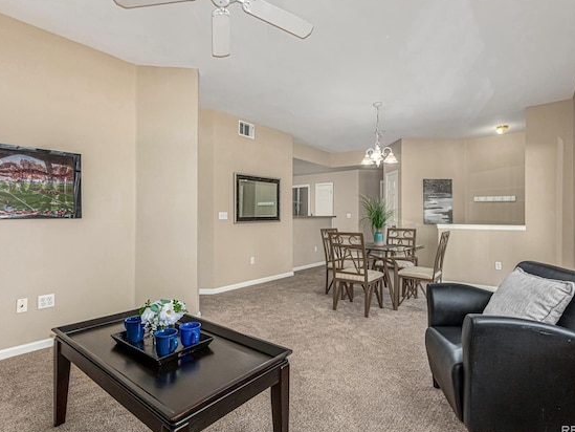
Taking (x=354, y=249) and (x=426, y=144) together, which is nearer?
(x=354, y=249)

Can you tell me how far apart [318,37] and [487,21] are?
1.30m

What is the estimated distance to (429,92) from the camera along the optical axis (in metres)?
3.90

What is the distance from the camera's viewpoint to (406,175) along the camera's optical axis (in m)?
6.20

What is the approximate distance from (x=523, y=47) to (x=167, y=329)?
11.8 feet

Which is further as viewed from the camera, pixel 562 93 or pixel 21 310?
pixel 562 93

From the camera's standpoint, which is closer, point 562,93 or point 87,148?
point 87,148

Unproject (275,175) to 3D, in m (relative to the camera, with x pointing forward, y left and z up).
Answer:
(5.76, 0.20, 0.71)

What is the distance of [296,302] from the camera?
167 inches

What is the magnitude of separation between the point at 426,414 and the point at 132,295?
9.45 feet

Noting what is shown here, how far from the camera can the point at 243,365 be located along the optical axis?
1.48 meters

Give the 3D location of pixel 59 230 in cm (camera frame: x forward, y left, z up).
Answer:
(289, 199, -12)

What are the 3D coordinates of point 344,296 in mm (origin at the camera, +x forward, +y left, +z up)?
(4495, -791, -1114)

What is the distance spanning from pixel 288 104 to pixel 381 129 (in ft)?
6.70

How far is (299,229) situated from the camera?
6.89 meters

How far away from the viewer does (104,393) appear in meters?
2.11

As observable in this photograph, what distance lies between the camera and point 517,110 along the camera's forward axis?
450 centimetres

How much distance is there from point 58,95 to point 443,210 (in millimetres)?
6055

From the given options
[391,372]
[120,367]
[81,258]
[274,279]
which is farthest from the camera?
[274,279]

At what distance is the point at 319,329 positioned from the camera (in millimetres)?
3228

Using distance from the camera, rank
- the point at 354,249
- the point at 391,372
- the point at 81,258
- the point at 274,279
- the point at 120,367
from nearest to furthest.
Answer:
the point at 120,367
the point at 391,372
the point at 81,258
the point at 354,249
the point at 274,279

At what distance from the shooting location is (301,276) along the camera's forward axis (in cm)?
602

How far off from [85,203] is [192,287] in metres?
1.29
